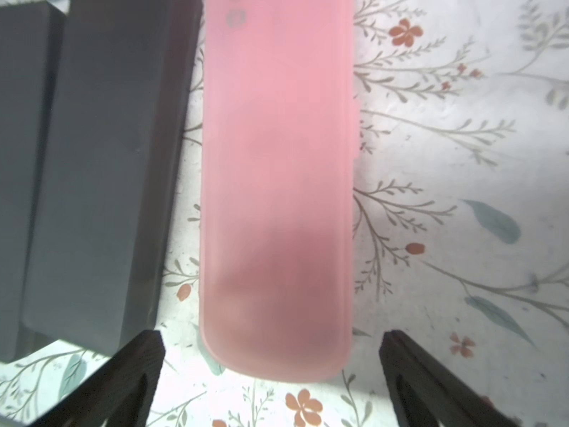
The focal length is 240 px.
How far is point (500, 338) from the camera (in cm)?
10.8
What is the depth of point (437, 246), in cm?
11.5
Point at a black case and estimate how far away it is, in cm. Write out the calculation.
Pixel: (105, 206)
Edges: (45, 161), (175, 180)
Apparent size = √((175 − 45)² + (180 − 161)²) = 131 px
Real size ≈ 7.3 cm
Distance = focal length × real size / apparent size = 240 × 7.3 / 131 = 13.4 cm
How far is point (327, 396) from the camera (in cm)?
12.2
